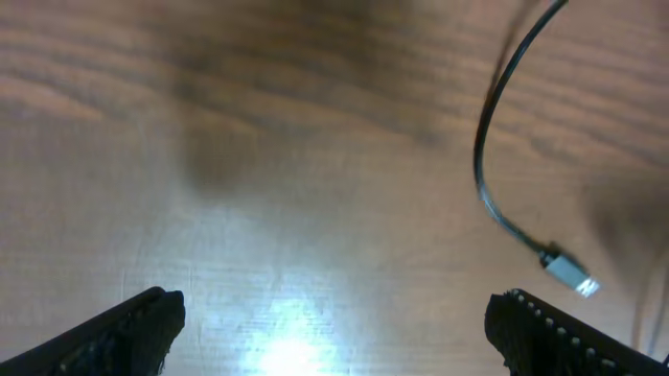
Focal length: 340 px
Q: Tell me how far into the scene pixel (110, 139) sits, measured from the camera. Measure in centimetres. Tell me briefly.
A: From the lens, pixel (110, 139) is about 16.4 cm away.
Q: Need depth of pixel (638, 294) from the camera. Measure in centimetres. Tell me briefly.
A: Pixel (638, 294) appears at a camera distance of 24.5 cm.
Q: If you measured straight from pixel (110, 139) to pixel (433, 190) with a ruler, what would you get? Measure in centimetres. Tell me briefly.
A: Going straight from pixel (110, 139) to pixel (433, 190) covers 17.4 cm.
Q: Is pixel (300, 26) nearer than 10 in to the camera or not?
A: Yes.
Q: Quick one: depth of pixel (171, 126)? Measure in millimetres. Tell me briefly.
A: From the viewpoint of this photo, pixel (171, 126) is 169 mm away.
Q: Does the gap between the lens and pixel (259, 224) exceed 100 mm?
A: Yes.
